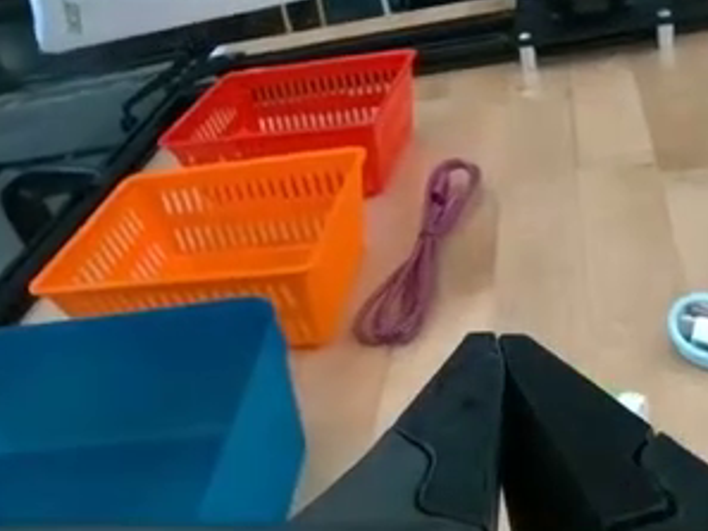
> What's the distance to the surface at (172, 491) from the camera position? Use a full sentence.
The surface at (172, 491) has a depth from the camera of 335 mm.
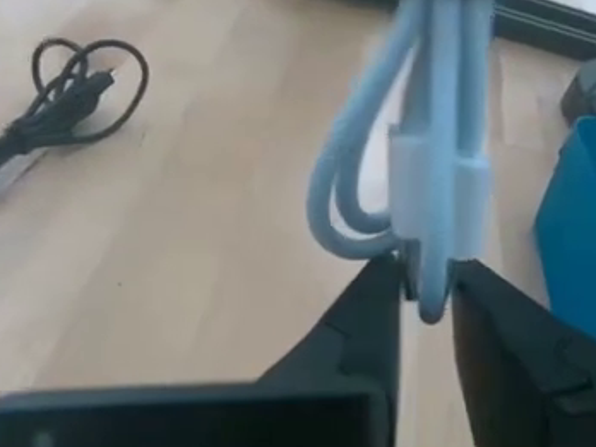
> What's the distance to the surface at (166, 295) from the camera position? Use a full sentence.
The surface at (166, 295) has a depth from the camera of 245 mm.
